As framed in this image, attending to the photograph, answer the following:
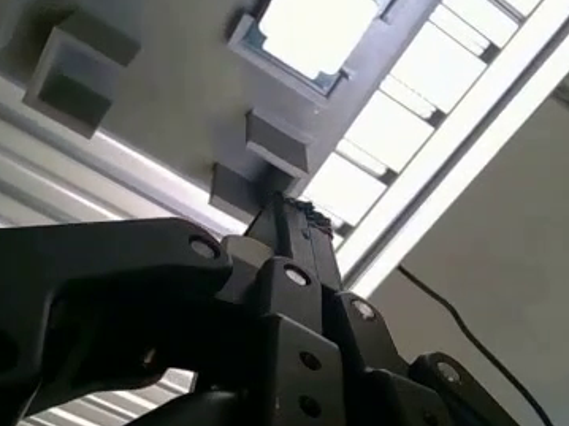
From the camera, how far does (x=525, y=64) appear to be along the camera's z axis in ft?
1.041

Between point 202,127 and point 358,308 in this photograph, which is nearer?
point 358,308

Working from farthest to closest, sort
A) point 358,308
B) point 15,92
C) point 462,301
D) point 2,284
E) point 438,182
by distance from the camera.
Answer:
point 462,301
point 438,182
point 15,92
point 358,308
point 2,284

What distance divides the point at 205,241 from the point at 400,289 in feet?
4.247

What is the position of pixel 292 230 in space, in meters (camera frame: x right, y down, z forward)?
(0.002, 0.004, 0.151)

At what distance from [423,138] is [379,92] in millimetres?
36

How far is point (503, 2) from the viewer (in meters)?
0.303

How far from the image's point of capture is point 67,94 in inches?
11.44

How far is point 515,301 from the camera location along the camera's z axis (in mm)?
1390

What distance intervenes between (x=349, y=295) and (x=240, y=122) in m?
0.204

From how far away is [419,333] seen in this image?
1437 millimetres

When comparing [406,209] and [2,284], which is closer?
[2,284]

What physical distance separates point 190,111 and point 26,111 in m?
0.085

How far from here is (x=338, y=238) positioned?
0.362m

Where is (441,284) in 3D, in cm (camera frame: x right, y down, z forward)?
(34.1, 15.7, 136.7)

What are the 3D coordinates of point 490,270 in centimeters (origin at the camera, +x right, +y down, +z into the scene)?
(44.2, 12.4, 134.8)

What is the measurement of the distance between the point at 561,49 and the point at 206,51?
17.2cm

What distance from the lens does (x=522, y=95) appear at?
1.060 ft

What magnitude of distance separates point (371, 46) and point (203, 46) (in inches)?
3.12

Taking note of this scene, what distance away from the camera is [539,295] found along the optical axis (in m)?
1.384

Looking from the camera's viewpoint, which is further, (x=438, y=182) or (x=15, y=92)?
(x=438, y=182)

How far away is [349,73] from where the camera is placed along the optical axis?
0.307 metres

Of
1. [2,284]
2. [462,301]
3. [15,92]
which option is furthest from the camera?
[462,301]
